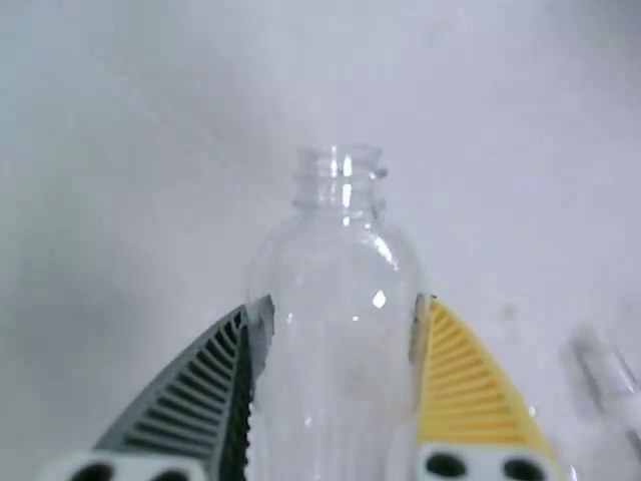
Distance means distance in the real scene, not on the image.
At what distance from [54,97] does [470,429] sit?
282 mm

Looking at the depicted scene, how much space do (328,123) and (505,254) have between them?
12.9 cm

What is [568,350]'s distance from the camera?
0.256 m

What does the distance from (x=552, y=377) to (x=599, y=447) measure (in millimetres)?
44

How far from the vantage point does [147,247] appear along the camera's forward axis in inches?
9.55

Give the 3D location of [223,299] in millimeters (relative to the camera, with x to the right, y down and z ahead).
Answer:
(-51, 30, 238)

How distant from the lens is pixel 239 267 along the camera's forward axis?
24.3 cm

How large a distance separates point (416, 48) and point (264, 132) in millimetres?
115

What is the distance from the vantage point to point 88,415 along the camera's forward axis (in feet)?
0.723

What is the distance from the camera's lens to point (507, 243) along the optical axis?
0.265 m

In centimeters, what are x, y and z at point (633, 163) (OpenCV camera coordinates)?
(20.1, -5.0, 29.1)

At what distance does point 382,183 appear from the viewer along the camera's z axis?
10.35 inches

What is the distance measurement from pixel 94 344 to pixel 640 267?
0.314 meters

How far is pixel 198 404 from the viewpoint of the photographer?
0.090 metres

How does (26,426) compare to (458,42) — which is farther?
(458,42)

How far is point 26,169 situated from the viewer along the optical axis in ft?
0.825

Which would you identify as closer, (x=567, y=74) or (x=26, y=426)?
(x=26, y=426)

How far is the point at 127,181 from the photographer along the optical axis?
253mm

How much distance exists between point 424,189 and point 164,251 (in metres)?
0.150

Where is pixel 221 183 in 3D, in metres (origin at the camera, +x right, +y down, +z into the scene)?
(-0.056, -0.033, 0.256)
